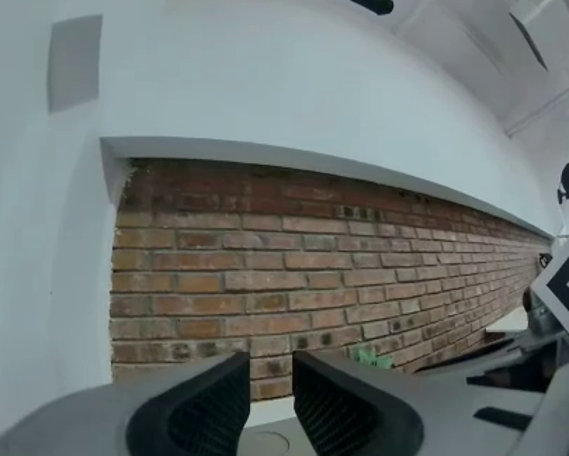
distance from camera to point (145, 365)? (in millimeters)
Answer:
Maybe 390 millimeters.
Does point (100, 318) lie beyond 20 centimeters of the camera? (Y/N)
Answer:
Y
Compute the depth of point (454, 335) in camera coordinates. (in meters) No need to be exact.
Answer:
I'd estimate 0.75 meters.
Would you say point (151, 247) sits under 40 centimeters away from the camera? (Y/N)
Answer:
N
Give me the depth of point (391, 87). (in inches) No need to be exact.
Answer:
Point (391, 87) sits about 35 inches away.
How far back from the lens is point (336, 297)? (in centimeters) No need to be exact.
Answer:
Looks like 62 centimeters.
